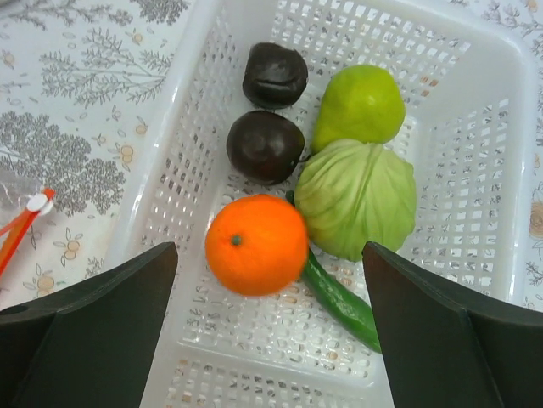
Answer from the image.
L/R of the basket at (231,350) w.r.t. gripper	left
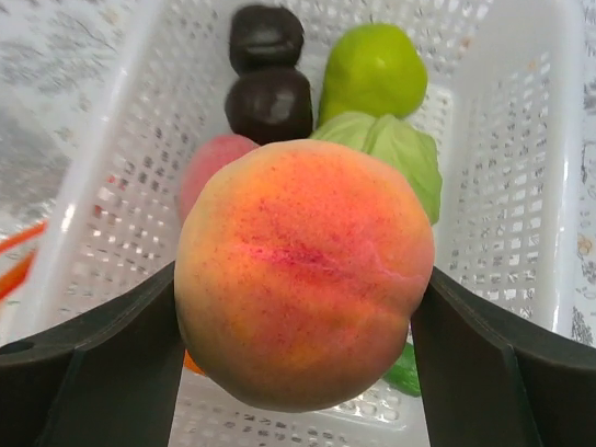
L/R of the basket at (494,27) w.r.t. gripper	right
